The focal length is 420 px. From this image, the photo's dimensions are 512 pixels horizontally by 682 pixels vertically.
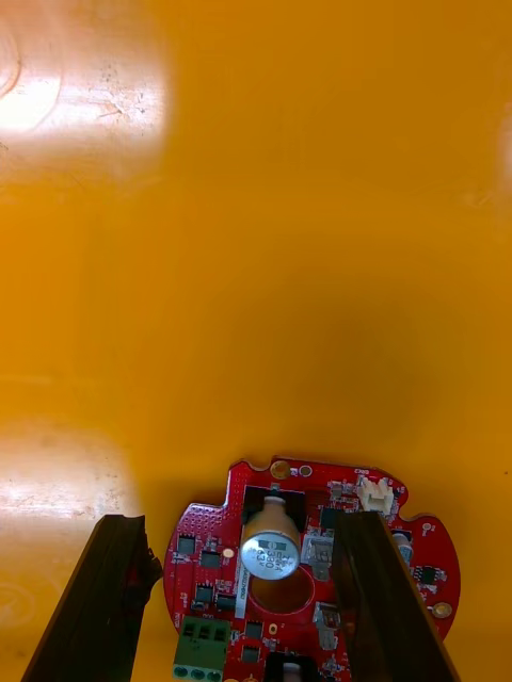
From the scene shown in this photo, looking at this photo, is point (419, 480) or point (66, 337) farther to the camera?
point (419, 480)

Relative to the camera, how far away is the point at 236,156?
0.102m

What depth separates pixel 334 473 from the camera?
0.393 ft

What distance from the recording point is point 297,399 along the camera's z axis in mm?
120

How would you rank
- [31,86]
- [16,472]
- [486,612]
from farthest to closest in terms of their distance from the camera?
[486,612], [16,472], [31,86]

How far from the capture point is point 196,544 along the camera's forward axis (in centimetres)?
12.7

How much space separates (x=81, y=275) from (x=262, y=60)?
0.222 feet

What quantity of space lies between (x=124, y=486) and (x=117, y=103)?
0.337 feet

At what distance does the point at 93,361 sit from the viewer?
0.370ft

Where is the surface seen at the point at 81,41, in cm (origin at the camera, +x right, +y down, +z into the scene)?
(-3.7, -6.5, 9.3)

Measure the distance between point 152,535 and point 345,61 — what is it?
141 mm

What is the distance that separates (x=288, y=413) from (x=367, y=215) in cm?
5.9

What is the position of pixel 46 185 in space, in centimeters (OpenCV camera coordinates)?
(-4.8, -3.5, 10.0)

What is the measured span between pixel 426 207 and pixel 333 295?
0.109 feet

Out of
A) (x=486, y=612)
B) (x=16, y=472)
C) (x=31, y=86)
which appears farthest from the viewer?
(x=486, y=612)

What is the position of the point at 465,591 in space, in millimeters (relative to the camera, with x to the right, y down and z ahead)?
(77, 92, 146)

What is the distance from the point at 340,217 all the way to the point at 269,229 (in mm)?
19

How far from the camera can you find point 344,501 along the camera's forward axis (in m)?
0.120

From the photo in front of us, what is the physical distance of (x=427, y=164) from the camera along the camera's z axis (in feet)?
0.348

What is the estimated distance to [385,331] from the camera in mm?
117

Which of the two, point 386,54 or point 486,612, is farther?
point 486,612

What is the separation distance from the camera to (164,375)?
4.54 inches

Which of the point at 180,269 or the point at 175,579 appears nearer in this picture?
the point at 180,269
